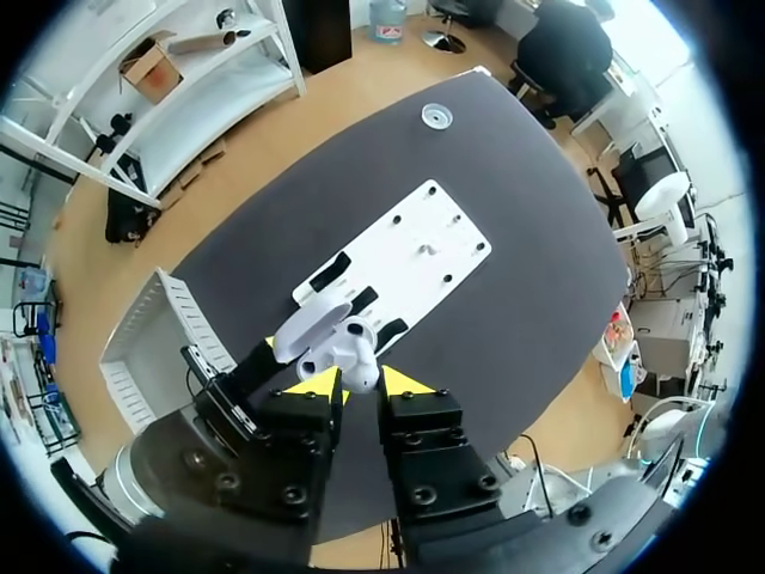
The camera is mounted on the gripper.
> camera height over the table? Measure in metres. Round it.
Roughly 0.38 meters
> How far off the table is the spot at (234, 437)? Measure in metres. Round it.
Roughly 0.25 meters
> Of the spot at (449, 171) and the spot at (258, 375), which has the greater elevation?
The spot at (258, 375)
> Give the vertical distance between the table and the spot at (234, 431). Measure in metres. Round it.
Roughly 0.24 meters
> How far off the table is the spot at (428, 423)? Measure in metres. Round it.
Roughly 0.31 meters
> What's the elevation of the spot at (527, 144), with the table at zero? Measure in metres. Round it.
Roughly 0.00 meters
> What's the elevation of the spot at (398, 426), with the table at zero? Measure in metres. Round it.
Roughly 0.31 meters
